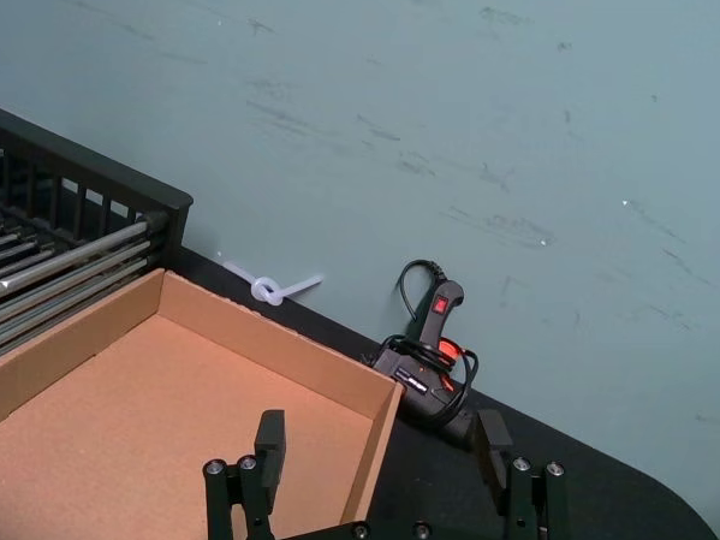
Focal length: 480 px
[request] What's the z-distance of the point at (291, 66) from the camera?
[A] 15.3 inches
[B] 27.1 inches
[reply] [A] 15.3 inches
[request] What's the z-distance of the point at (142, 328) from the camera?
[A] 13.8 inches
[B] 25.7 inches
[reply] [A] 13.8 inches
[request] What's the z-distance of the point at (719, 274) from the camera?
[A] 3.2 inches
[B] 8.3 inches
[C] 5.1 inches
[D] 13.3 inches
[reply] [D] 13.3 inches
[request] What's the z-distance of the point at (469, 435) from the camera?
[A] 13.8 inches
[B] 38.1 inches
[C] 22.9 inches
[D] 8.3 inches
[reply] [A] 13.8 inches
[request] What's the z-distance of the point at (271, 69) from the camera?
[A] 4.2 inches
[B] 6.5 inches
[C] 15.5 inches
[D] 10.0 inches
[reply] [C] 15.5 inches
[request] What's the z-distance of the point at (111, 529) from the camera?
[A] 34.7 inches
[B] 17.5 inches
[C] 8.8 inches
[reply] [C] 8.8 inches
